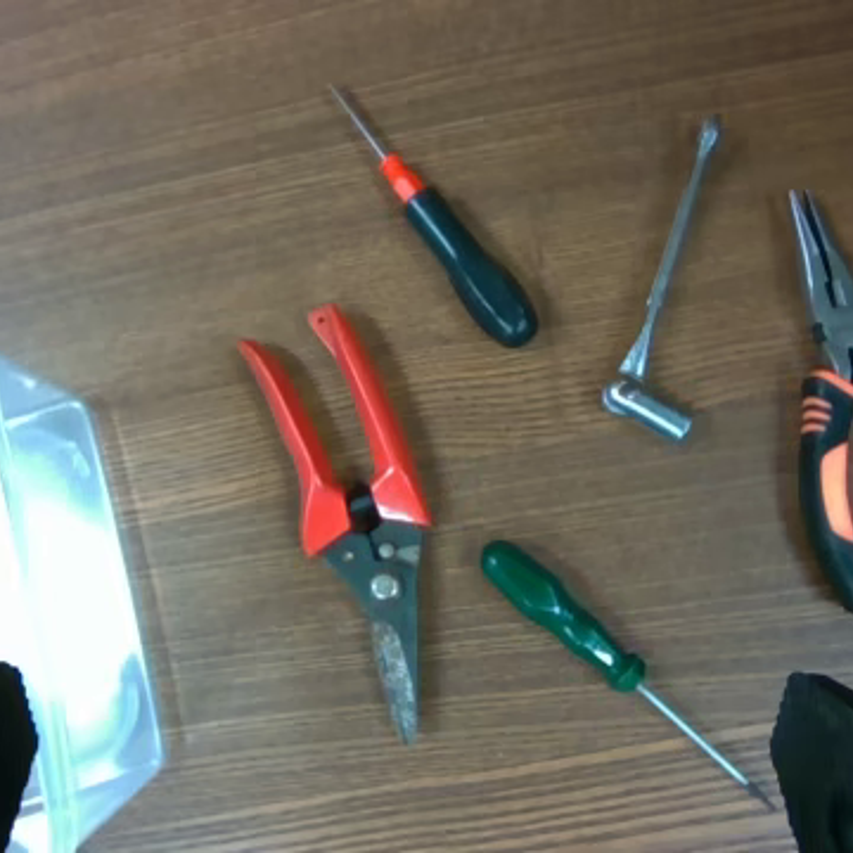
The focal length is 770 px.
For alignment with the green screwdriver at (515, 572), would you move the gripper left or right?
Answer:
Should be right.
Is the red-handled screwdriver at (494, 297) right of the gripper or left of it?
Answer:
Right, I think.
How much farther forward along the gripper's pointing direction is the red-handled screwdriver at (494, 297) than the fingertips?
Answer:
About 22.6 cm.
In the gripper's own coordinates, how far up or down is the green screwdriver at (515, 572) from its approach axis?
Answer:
The gripper should go 9.8 cm down.
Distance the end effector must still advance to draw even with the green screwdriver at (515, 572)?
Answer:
Approximately 16.7 cm.
